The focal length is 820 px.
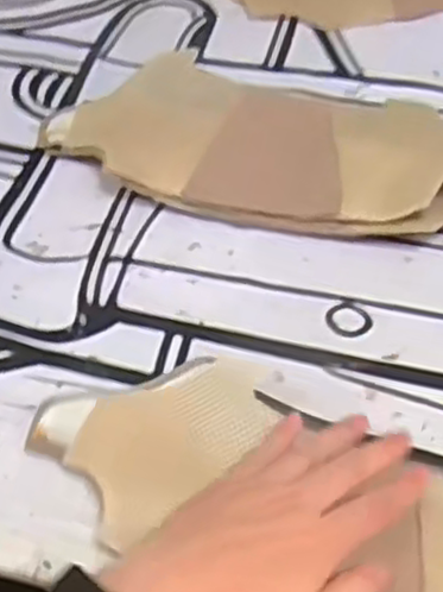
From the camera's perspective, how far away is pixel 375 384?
52.0cm

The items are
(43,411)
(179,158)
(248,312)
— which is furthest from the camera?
(179,158)

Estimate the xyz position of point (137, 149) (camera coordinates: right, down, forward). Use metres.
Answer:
(-0.063, -0.107, 0.623)

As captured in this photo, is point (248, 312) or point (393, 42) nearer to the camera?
point (248, 312)

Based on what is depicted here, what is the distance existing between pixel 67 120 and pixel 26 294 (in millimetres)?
165

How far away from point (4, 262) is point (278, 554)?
308 millimetres

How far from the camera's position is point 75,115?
664mm

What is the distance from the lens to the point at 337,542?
406mm

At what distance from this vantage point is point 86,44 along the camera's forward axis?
30.23 inches

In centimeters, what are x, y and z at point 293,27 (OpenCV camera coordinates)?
(6.4, -23.9, 78.3)

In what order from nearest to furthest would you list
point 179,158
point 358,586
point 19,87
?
point 358,586 < point 179,158 < point 19,87

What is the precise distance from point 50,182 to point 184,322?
6.88 inches

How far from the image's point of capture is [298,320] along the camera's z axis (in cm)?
55.8

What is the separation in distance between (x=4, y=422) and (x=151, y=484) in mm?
112

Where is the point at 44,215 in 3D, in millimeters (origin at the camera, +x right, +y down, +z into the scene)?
(-132, -59, 619)

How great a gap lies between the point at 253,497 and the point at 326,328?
0.17 metres

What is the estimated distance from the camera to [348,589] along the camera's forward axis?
15.20 inches

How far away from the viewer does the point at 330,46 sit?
29.98 inches

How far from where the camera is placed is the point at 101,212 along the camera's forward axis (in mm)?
623

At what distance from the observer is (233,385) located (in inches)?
19.50

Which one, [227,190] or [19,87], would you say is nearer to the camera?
[227,190]

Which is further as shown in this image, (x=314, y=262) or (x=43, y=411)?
(x=314, y=262)

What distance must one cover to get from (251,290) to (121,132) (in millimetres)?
160
